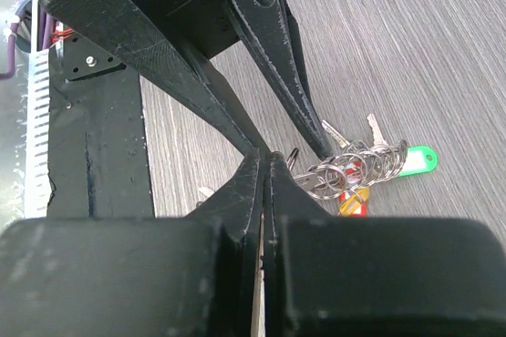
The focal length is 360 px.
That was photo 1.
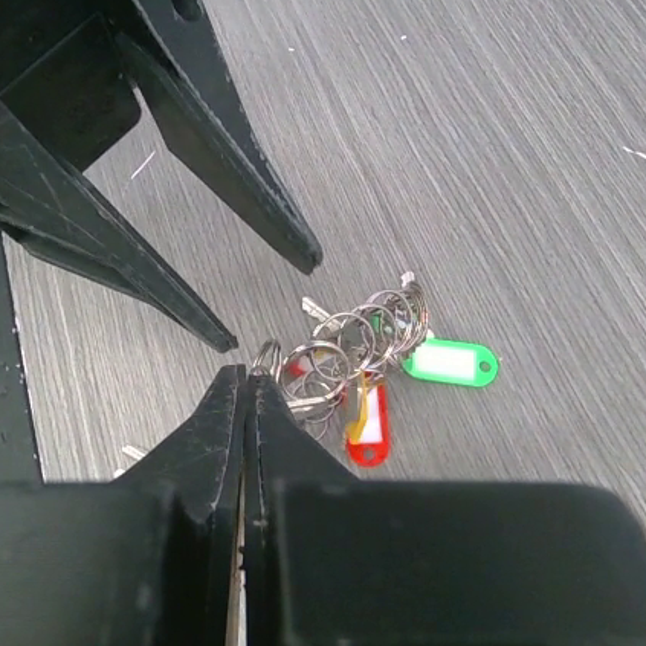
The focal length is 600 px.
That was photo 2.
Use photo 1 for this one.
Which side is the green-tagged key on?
right

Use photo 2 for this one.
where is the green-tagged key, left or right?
right

